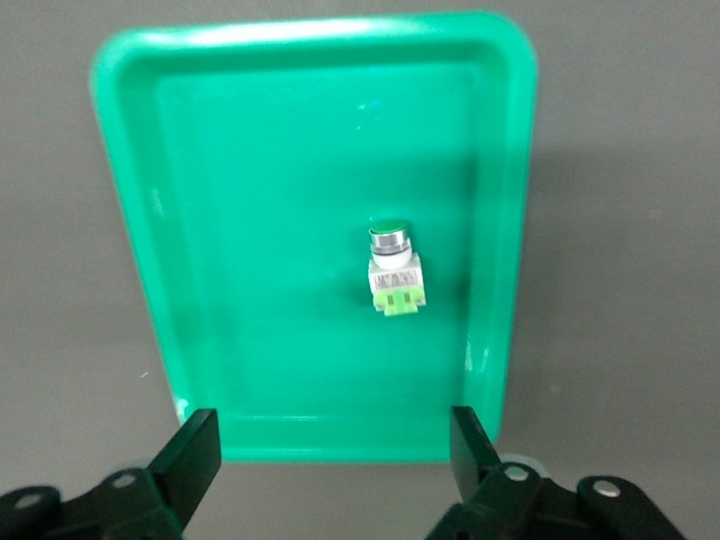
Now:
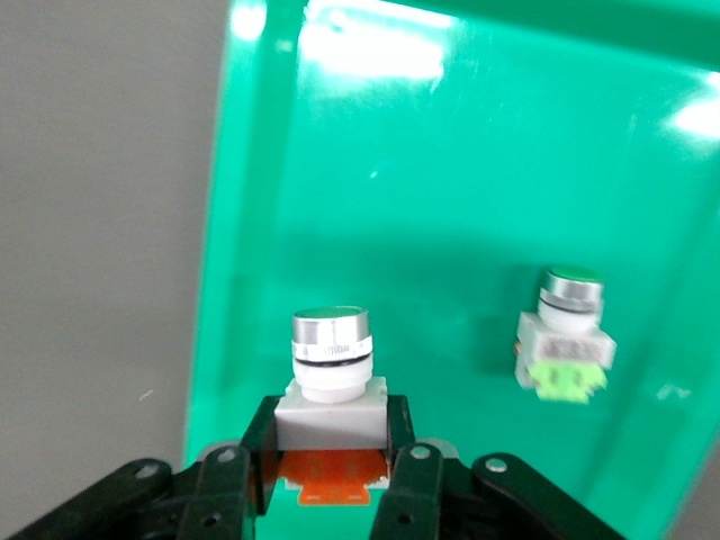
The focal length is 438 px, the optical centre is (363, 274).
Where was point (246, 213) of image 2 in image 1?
[158, 240]
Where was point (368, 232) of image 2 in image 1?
[248, 230]
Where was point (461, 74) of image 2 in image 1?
[272, 109]
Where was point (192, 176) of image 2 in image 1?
[121, 220]
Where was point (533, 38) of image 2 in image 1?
[311, 73]
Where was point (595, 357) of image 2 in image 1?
[413, 281]
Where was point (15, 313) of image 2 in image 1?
[40, 337]
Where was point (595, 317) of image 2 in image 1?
[407, 254]
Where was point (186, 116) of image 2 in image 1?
[102, 182]
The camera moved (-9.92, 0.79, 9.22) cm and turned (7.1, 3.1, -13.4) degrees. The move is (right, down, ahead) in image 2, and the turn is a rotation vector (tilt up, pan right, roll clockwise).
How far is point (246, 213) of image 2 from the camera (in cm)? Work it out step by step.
Match in image 1: (158, 240)
Lens distortion: small
Without the rotation = (158, 240) rotated by (-7.1, -3.1, 13.4) degrees = (138, 243)
Shift in x = 138 - 246 = -108 px
Pixels from centre = 138 - 363 = -225 px
Depth = (focal length · move right - pixels from centre · move ahead) / shift = (438 · (-9.92) - (-225) · 9.22) / (-108) = (-4344.96 - (-2074.5)) / (-108) = -2270.46 / (-108) = 21.0 cm
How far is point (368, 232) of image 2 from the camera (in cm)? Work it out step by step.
Match in image 1: (248, 230)
Lens distortion: small
Without the rotation = (248, 230) rotated by (-7.1, -3.1, 13.4) degrees = (231, 255)
Shift in x = 231 - 368 = -137 px
Pixels from centre = 231 - 363 = -132 px
Depth = (focal length · move right - pixels from centre · move ahead) / shift = (438 · (-9.92) - (-132) · 9.22) / (-137) = (-4344.96 - (-1217.04)) / (-137) = -3127.92 / (-137) = 22.8 cm
